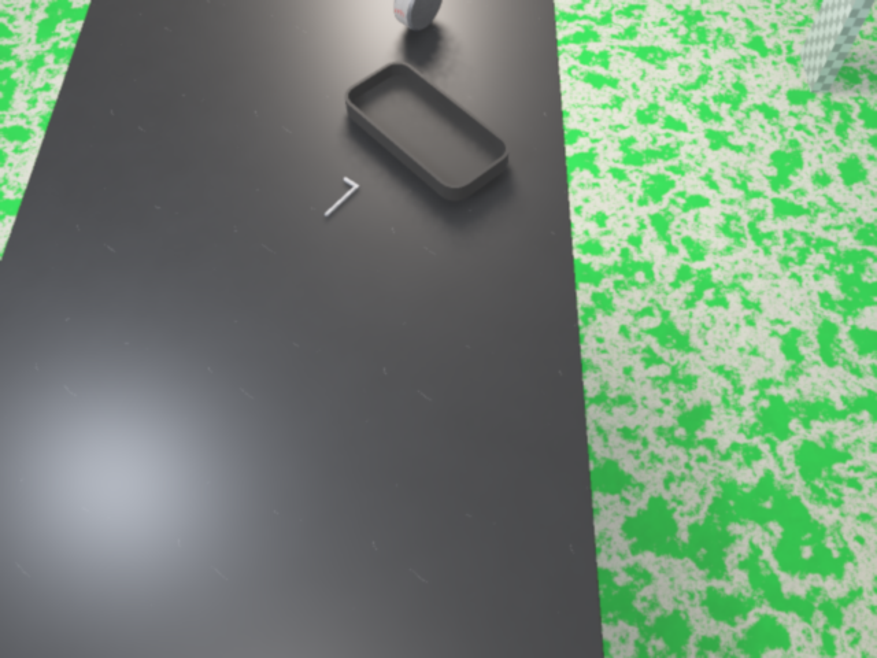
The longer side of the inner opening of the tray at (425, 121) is 242 millimetres.
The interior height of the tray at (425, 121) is 23 millimetres.
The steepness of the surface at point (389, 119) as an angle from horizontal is 0 degrees.
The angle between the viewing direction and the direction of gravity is 31 degrees.
